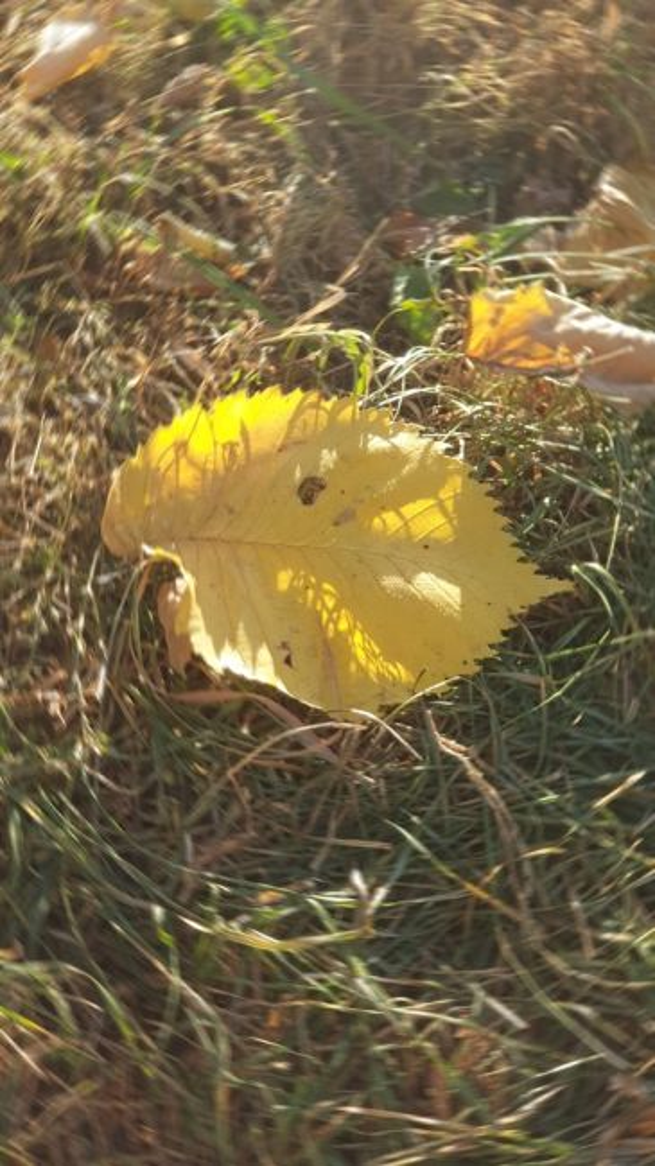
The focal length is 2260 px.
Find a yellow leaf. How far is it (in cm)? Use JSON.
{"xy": [322, 548], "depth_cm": 45.1}
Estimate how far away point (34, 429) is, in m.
0.485
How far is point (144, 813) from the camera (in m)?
0.457
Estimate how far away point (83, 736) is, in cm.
45.7
